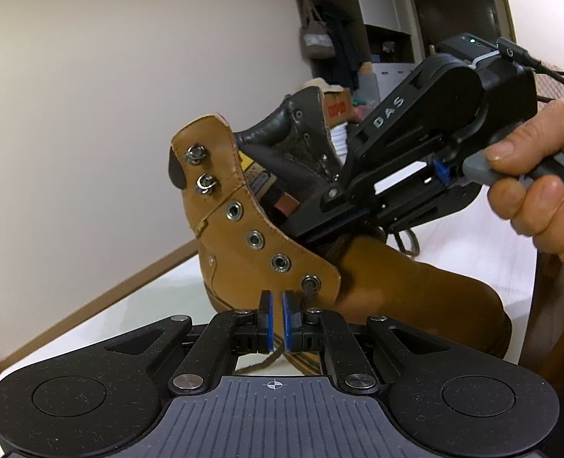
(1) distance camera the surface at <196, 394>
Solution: Roughly 6 centimetres.
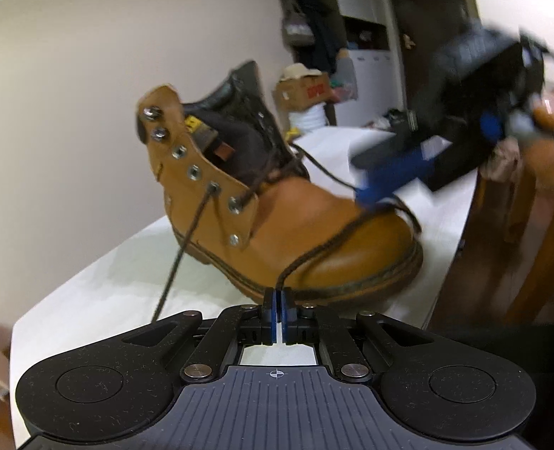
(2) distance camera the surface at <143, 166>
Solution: Roughly 146 centimetres.
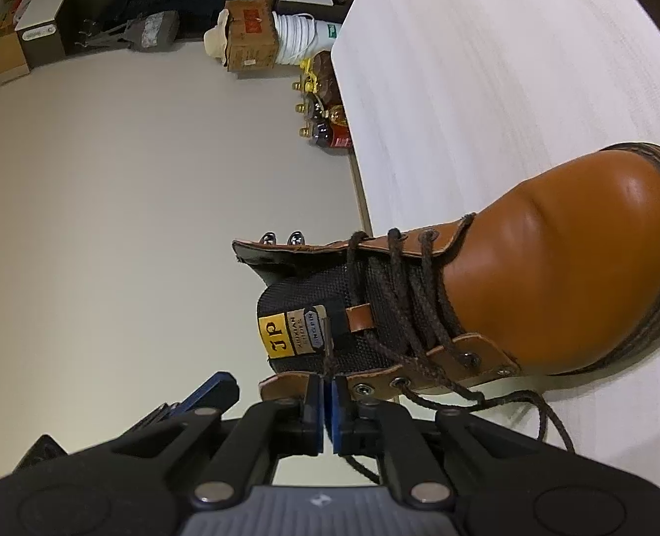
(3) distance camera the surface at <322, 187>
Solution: Roughly 187 centimetres.
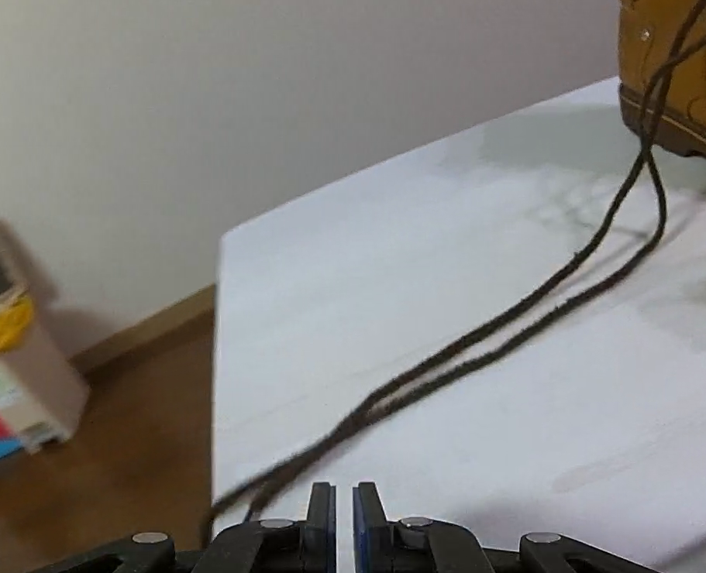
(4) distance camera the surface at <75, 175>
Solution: Roughly 155 centimetres.
